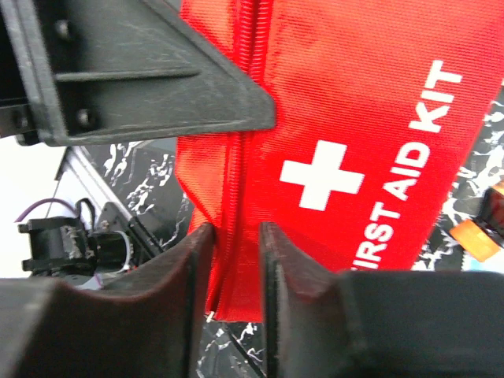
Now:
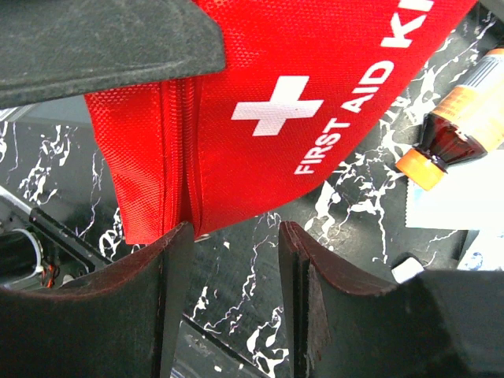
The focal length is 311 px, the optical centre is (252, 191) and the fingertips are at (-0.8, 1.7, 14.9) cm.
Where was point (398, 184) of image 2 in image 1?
[454, 251]
